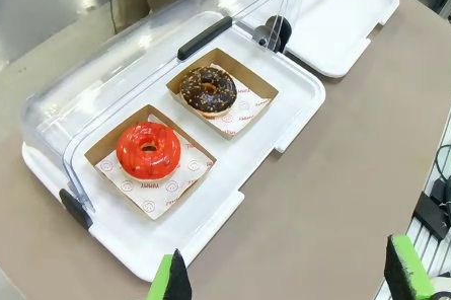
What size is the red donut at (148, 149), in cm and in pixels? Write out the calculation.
Physical size ≈ 9.3 cm
Opposite edges: (116, 151), (180, 151)
Size in the image = 180 − 116 = 64 px
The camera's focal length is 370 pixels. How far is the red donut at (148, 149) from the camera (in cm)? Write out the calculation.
Depth = focal length × physical size ÷ size in the image = 370 × 9.3 ÷ 64 = 53.8 cm
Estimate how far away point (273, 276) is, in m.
0.489
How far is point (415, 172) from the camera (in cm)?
64.3
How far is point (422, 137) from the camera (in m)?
0.694
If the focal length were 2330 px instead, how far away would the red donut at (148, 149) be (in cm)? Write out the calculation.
Depth = focal length × physical size ÷ size in the image = 2330 × 9.3 ÷ 64 = 338.6 cm
